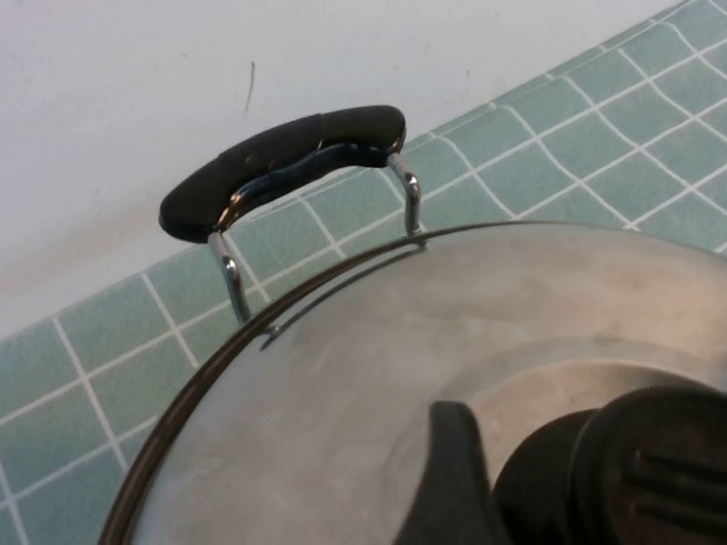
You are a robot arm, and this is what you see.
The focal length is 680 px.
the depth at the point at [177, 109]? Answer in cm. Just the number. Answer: 34.0
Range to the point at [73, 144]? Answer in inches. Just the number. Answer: 12.7
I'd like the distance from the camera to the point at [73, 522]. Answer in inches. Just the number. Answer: 12.5
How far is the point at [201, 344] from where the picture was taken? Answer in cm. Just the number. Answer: 37.8
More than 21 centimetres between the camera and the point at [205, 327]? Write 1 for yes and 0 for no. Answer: 1
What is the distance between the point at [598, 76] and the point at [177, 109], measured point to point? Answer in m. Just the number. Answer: 0.321
